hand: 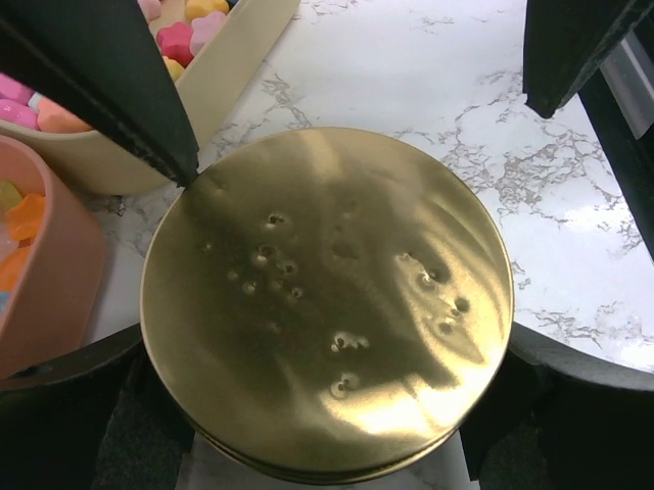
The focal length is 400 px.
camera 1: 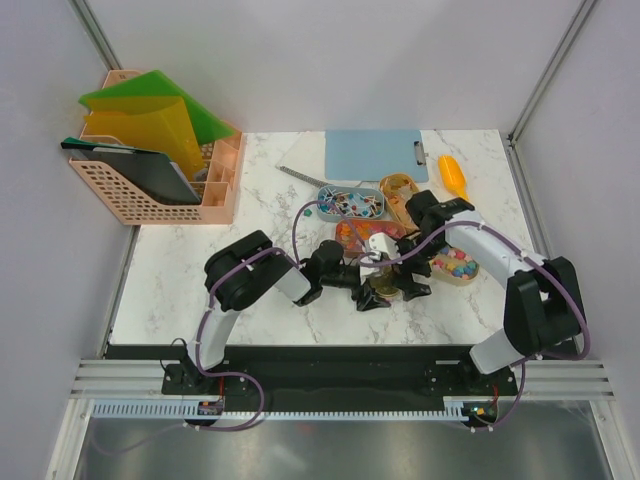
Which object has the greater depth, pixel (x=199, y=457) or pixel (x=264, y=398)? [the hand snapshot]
Pixel (x=199, y=457)
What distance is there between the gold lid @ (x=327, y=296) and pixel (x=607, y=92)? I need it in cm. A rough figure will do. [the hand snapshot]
24 cm
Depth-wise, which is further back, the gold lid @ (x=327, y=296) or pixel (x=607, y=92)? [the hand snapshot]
Pixel (x=607, y=92)
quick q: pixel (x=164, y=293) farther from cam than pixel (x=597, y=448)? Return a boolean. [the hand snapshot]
True
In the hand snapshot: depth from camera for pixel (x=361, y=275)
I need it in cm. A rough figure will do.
9 cm
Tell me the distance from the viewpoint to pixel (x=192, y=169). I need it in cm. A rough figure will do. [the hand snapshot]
10 cm
